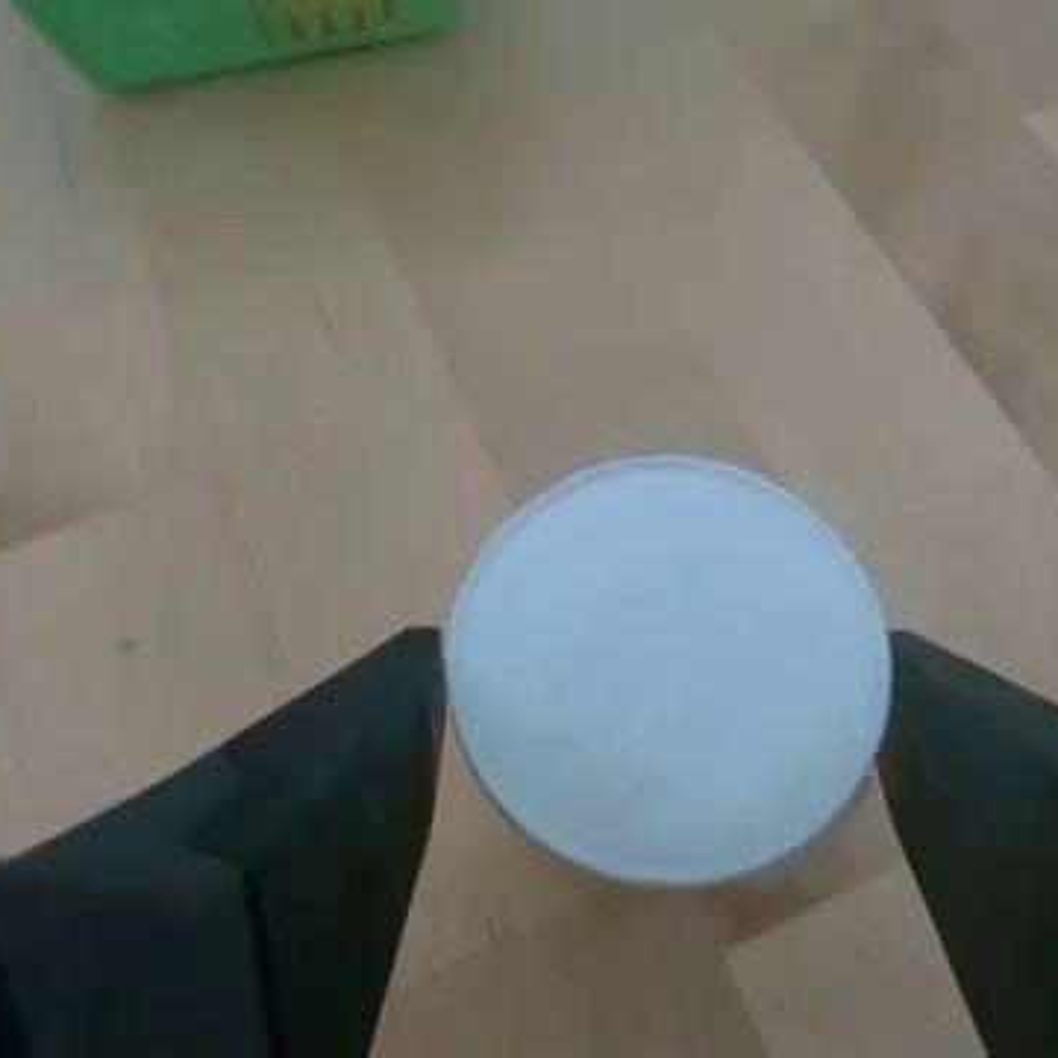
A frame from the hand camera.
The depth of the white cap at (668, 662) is 0.097 m.
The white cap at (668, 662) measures 0.045 m across.
